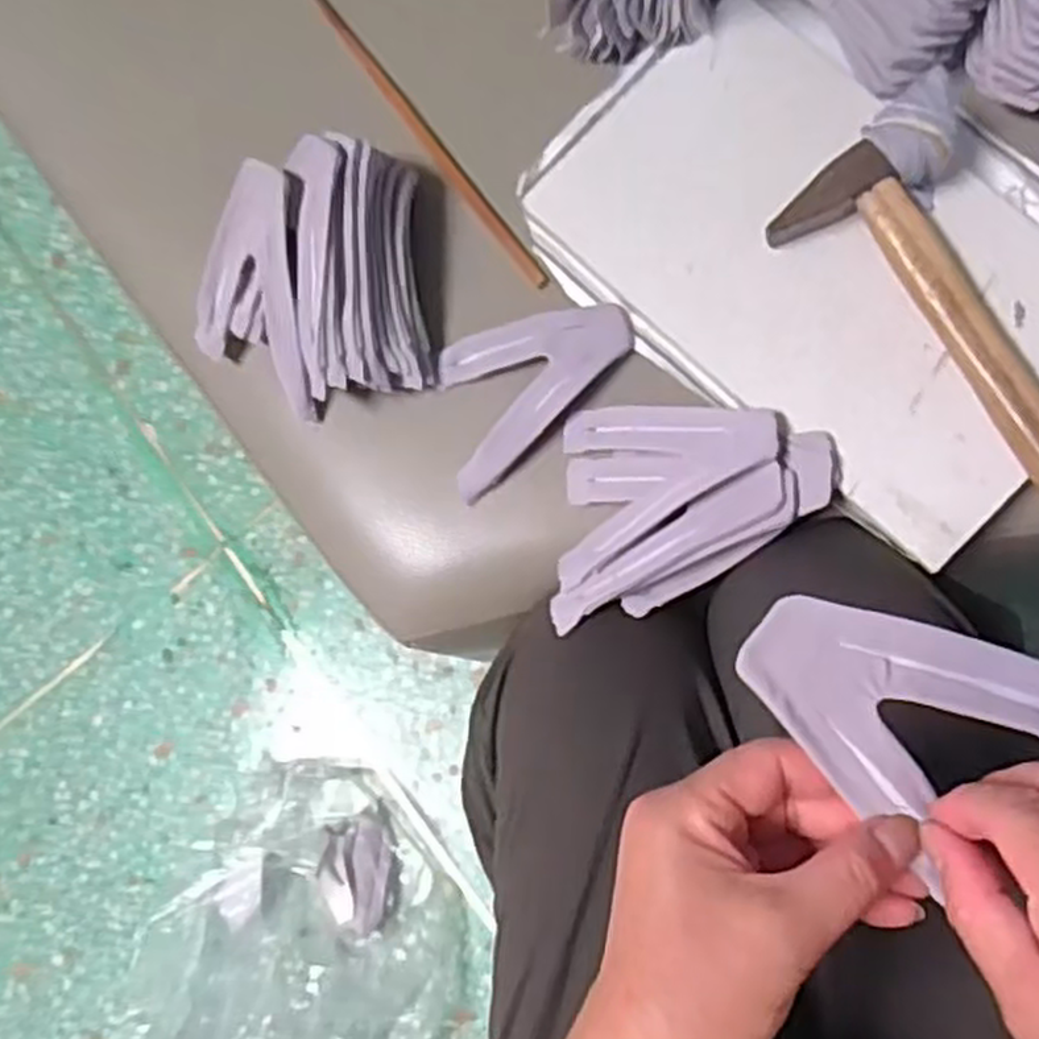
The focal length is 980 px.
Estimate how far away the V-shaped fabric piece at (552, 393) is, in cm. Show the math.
Edges: (458, 485), (627, 315)
True size ≈ 12.8 cm
Size in the image = sqrt((627 - 458)^2 + (485 - 315)^2) = 240 px
Depth = focal length * true size / size in the image = 980 * 12.8 / 240 = 52.3 cm
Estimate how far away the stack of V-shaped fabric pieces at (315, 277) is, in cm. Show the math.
Edges: (315, 135), (315, 420)
True size ≈ 15.0 cm
Size in the image = 420 - 135 = 285 px
Depth = focal length * true size / size in the image = 980 * 15.0 / 285 = 51.6 cm
